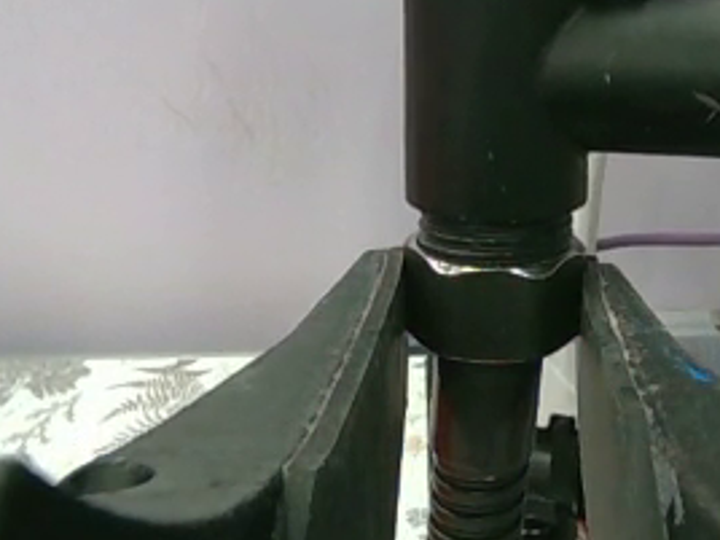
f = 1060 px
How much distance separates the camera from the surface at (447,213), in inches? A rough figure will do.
~5in

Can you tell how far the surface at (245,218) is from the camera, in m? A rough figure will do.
~0.86m

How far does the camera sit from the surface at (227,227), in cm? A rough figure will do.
~87cm

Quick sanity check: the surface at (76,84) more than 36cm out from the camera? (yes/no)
yes

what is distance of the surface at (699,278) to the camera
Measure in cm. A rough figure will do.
~89cm

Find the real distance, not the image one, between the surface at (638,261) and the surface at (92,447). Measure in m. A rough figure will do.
~0.46m

